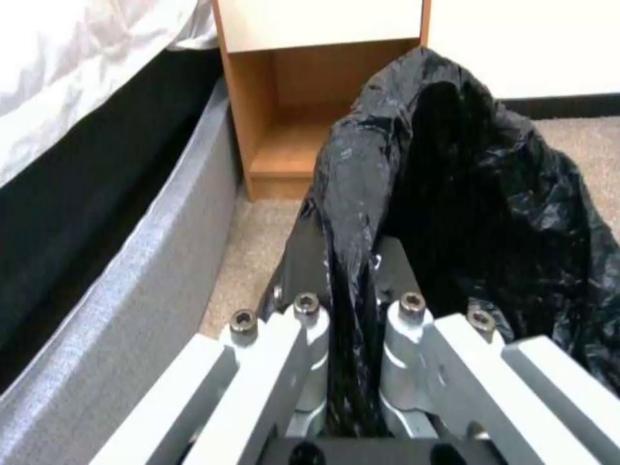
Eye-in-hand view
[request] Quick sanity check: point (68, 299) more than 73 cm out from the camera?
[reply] no
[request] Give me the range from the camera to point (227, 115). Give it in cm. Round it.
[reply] Roughly 71 cm.
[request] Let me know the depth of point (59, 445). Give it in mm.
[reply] The depth is 318 mm.
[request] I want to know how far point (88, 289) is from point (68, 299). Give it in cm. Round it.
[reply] Roughly 2 cm.
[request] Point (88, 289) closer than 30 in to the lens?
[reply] yes
